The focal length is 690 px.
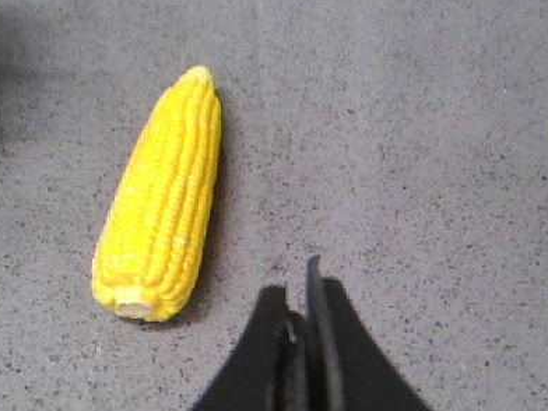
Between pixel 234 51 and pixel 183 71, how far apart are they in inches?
1.68

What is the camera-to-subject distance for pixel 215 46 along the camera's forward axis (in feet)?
1.676

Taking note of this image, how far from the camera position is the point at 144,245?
0.329 meters

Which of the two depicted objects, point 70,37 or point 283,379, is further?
point 70,37

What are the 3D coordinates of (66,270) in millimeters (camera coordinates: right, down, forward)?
(-112, 35, 379)

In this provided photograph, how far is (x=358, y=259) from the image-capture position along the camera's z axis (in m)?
0.376

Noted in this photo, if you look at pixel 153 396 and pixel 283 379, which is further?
pixel 153 396

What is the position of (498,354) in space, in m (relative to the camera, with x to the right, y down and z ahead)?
(0.108, 0.071, 0.336)

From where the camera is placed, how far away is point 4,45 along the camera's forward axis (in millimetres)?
520

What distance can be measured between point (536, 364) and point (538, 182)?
12.1 cm

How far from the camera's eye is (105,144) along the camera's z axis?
0.444 m

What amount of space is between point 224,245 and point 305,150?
8.8cm

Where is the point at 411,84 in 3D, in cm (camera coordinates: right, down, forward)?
(9.6, -8.4, 47.4)

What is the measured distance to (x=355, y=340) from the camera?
9.4 cm

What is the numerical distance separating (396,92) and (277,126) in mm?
88

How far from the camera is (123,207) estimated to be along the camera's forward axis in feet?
1.145

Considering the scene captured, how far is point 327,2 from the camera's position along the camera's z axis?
54.7cm

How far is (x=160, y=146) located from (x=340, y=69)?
171mm

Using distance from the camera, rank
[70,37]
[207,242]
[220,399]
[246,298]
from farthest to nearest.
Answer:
[70,37], [207,242], [246,298], [220,399]

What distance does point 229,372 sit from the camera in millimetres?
88

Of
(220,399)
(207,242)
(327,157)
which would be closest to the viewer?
(220,399)

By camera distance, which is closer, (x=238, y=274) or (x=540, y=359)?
(x=540, y=359)

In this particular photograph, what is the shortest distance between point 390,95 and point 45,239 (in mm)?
240
